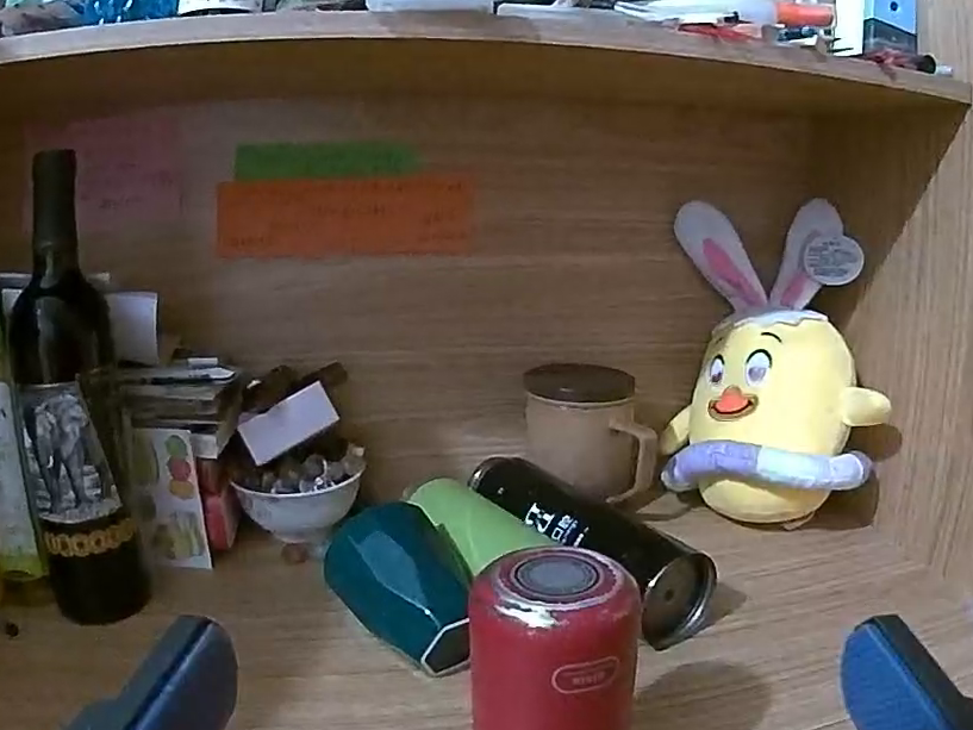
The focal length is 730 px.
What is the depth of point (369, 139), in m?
0.55
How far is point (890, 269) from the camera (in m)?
0.55
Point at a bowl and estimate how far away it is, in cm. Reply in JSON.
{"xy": [292, 518], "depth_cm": 51.5}
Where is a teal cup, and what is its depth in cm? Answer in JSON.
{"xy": [392, 567], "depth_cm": 39.8}
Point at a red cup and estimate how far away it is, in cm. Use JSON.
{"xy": [550, 615], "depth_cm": 23.2}
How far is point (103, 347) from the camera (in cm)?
38.3
